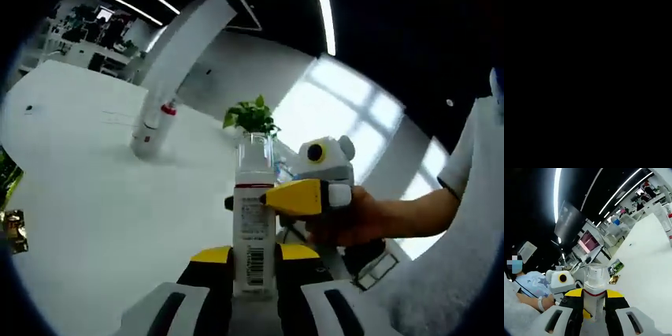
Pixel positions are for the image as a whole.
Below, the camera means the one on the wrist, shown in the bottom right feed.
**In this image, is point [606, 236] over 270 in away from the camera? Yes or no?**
no

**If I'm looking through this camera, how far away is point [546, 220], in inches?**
87.6 in or so.

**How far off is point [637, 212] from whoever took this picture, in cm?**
Maybe 174.3 cm.

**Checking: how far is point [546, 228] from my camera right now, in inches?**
I'd say 101.5 in.

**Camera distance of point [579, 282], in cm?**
Roughly 140.5 cm from the viewpoint.

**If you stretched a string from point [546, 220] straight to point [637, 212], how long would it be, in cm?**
About 314.1 cm apart.

